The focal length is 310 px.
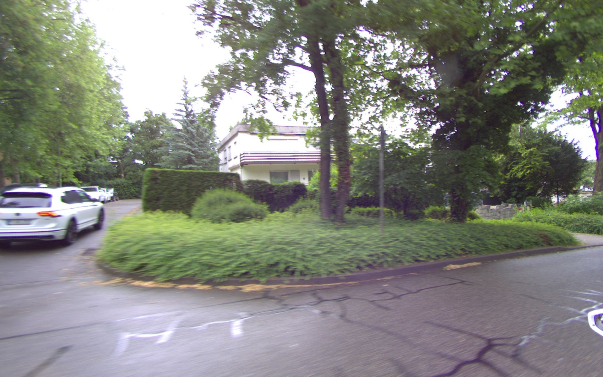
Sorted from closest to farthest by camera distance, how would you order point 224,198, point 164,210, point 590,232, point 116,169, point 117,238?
1. point 117,238
2. point 224,198
3. point 164,210
4. point 590,232
5. point 116,169

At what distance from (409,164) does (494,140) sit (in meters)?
3.27

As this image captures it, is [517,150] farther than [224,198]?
Yes

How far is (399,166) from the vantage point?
11327 mm

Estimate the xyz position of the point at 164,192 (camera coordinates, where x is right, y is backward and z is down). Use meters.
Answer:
(-5.79, -12.84, 0.07)

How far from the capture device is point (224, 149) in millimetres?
34601

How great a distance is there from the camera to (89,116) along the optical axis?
25102mm

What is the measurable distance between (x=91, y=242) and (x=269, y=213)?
5.91m

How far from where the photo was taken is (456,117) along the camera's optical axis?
11831 millimetres

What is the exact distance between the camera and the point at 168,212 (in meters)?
10.9

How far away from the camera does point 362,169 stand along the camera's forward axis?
37.5 feet

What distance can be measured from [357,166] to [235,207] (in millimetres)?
4861

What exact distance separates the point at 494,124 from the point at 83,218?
1563 cm

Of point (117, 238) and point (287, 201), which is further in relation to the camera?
point (287, 201)

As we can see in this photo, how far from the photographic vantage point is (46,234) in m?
8.14

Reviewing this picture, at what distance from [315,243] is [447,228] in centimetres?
428

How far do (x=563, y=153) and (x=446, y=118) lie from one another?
716 inches

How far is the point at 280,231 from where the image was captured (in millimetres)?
7032

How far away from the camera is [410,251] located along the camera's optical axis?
7122 millimetres

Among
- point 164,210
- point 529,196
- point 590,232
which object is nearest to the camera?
point 164,210

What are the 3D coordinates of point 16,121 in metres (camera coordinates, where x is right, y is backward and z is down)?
(-17.29, -18.58, -4.02)

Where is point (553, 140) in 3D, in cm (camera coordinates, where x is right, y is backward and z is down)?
(2044, -2530, -394)
